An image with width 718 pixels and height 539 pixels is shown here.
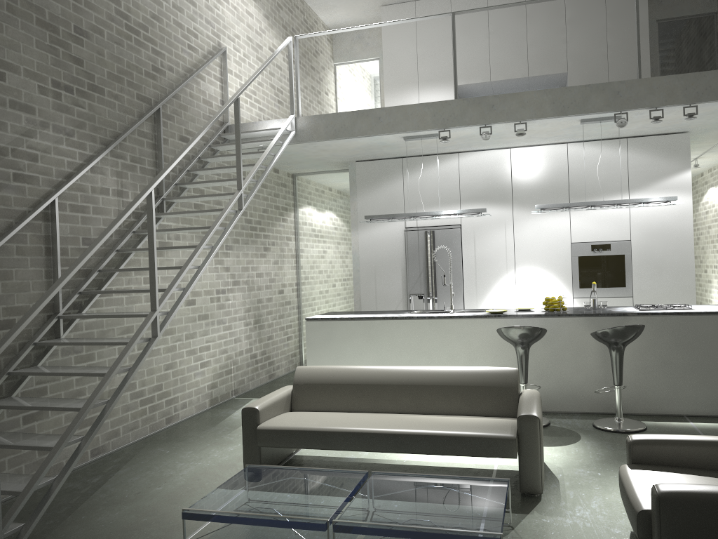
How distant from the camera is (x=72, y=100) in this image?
16.6 feet

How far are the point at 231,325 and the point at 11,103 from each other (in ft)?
12.1

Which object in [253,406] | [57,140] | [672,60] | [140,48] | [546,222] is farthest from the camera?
[672,60]

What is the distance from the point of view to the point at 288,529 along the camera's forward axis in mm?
3624

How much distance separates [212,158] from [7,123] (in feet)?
8.29

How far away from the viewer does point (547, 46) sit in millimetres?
9952

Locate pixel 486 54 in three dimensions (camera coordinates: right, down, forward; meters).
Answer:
(2.09, -3.53, 10.22)

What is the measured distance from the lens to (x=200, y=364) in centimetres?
682

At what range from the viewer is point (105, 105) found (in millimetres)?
5451

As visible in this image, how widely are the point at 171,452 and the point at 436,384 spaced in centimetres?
236

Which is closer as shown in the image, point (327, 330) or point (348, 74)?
point (327, 330)

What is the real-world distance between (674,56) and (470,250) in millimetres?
5331

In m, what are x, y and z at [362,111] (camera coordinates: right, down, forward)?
(0.04, -1.79, 7.06)

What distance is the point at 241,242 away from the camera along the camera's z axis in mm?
7862

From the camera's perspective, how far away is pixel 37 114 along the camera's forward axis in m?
4.70

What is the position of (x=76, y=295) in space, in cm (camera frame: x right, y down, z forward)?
(-224, 20, 492)

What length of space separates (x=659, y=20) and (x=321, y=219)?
6.50 meters

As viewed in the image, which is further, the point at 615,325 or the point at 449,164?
the point at 449,164

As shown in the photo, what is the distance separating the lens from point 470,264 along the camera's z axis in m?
8.23

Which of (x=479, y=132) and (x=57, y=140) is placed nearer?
(x=57, y=140)

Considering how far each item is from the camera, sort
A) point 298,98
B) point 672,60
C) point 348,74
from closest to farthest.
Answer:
point 298,98 < point 672,60 < point 348,74

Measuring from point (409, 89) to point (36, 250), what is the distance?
7377 mm

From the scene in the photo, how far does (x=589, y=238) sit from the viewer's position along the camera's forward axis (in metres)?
7.82
